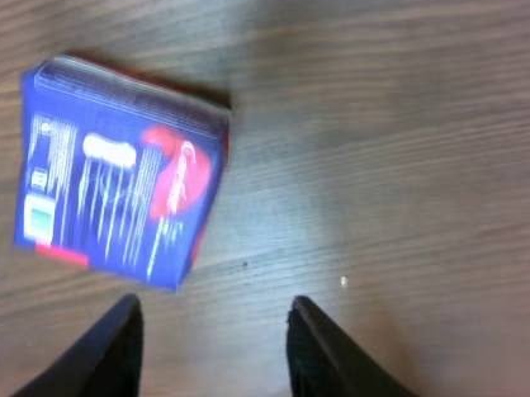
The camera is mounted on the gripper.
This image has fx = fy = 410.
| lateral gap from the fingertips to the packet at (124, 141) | Left: 4.9 centimeters. |
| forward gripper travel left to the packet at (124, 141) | 13.6 centimeters. |
